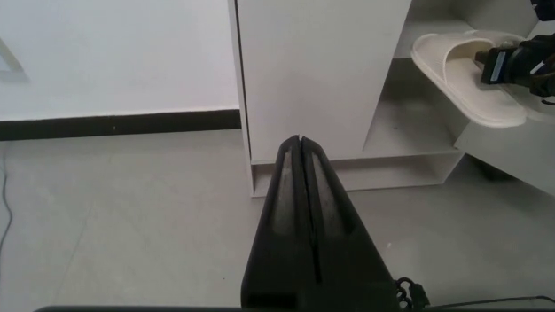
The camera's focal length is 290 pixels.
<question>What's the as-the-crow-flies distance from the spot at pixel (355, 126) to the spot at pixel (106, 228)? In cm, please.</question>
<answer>53.6 centimetres</answer>
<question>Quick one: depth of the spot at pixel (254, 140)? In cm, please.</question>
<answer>50.0 centimetres</answer>
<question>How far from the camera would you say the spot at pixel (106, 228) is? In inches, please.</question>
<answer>23.3 inches</answer>
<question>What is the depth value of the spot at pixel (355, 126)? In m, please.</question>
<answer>0.503 metres</answer>
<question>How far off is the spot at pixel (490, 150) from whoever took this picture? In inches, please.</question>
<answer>20.7 inches</answer>
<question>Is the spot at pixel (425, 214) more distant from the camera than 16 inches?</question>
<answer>Yes</answer>
